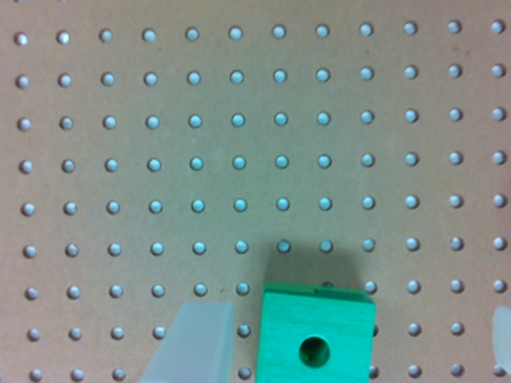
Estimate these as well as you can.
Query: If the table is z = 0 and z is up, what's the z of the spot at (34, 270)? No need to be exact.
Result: Around 0.00 metres
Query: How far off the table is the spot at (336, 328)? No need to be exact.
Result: Around 0.03 metres
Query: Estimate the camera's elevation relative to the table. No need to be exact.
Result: Around 0.28 metres
